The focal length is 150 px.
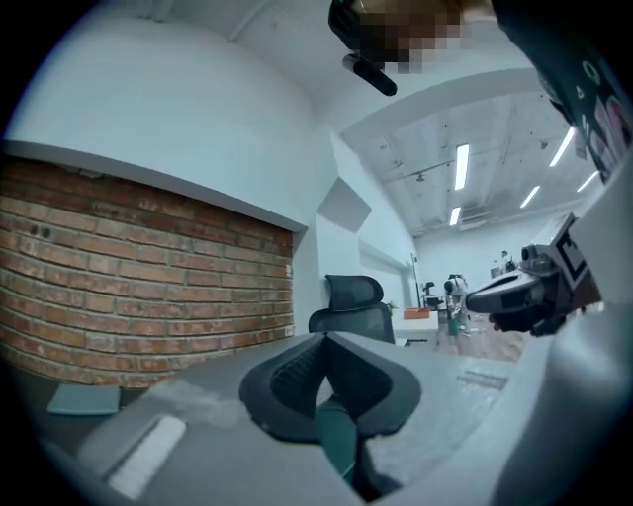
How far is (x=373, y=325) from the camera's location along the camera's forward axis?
0.664 metres

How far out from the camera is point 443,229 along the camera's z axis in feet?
11.753

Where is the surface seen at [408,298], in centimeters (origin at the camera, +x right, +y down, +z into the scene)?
(172.7, 82.0, 261.1)

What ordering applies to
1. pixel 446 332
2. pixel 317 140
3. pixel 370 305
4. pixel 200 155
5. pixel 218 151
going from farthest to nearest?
pixel 446 332
pixel 317 140
pixel 370 305
pixel 218 151
pixel 200 155

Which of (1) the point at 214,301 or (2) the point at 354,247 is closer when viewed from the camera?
(1) the point at 214,301

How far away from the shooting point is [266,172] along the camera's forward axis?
582 mm

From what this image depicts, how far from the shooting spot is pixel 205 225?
481 mm

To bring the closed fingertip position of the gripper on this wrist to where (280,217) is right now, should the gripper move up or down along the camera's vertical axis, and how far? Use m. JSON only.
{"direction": "up", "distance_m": 0.225}

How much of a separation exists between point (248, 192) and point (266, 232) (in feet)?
0.725

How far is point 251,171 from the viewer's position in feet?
1.730

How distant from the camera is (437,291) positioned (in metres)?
3.409

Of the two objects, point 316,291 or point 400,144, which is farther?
point 400,144

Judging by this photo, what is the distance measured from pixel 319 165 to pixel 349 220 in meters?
0.361

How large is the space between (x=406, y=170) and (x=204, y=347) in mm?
3172

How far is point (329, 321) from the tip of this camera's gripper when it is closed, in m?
0.471

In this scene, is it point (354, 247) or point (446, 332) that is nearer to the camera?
point (354, 247)

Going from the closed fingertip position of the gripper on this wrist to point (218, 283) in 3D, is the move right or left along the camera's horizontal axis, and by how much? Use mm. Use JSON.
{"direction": "left", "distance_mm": 387}

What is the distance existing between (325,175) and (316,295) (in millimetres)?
585

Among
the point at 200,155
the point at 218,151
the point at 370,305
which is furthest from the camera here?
the point at 370,305

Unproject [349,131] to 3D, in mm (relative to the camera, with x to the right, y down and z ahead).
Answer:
(200, -861, 837)

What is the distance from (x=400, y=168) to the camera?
83.36 inches

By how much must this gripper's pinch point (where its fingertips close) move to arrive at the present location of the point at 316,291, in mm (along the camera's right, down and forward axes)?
(-23, 94, 526)

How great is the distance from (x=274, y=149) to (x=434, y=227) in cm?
466.1

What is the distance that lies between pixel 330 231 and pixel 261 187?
15.47 inches

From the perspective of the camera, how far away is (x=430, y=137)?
60.30 inches

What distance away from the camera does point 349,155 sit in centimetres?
83.3

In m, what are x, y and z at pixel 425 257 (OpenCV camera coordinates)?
(3.047, 0.011, 3.801)
